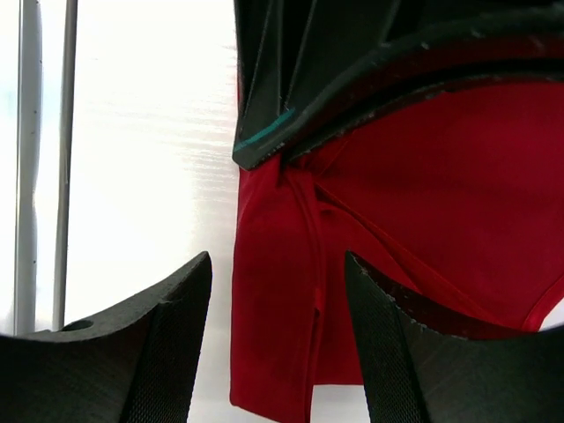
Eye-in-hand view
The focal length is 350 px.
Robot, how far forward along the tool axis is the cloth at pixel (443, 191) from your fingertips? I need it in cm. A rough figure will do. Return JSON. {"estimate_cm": 4}
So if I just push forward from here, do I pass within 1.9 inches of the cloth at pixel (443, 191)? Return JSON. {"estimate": false}
